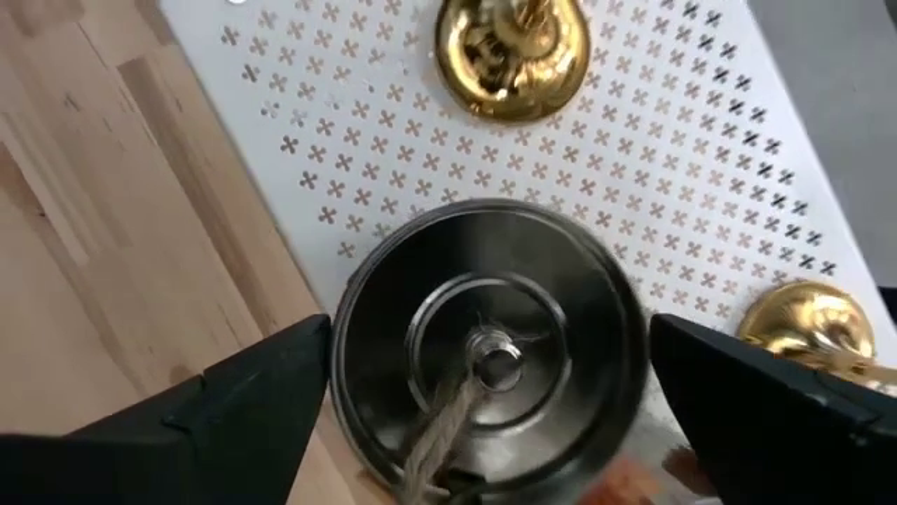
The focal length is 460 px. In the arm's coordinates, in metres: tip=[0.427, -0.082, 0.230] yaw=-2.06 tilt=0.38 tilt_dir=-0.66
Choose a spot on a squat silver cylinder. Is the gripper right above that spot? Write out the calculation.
Squat silver cylinder: at (491, 295)
Spot straight below the gripper: (501, 330)
Offset right in the picture ≈ -0.003 m
Offset up in the picture ≈ 0.008 m
Picture right, in the arm's axes = (cos(yaw), sin(yaw)) = (cos(-2.06), sin(-2.06)) = (-0.470, -0.883)
Picture up, in the arm's axes = (-sin(yaw), cos(yaw)) = (0.883, -0.470)
Move = offset right × picture right + offset up × picture up = -0.003 × (-0.470, -0.883) + 0.008 × (0.883, -0.470) = (0.008, -0.001) m
Goal = tip + move = (0.427, -0.082) + (0.008, -0.001) = (0.435, -0.083) m
Distance to move = √(0.008² + (-0.001)²) = 0.008 m
Lined up (within 0.02 m)? 0.008 < 0.02, so yes
